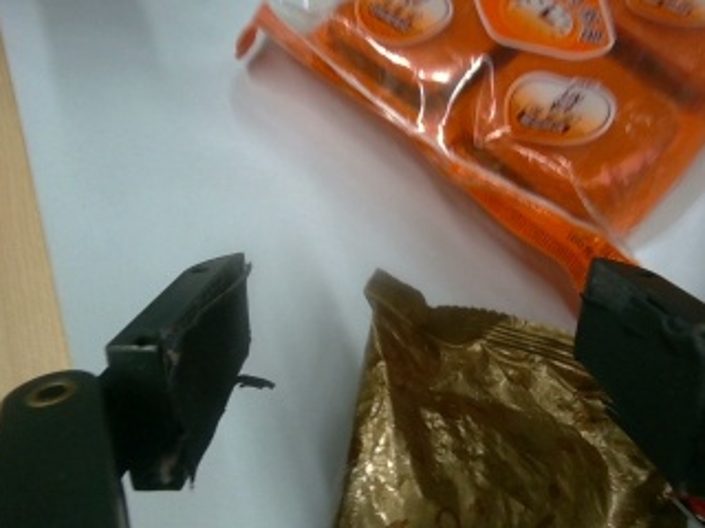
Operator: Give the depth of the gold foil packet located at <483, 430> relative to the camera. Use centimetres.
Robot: 11.8
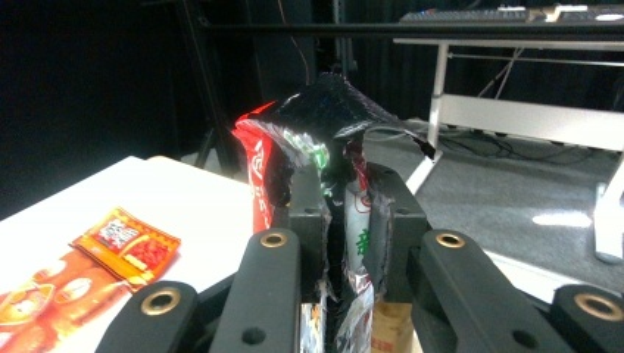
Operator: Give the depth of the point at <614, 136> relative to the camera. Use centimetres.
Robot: 127.2
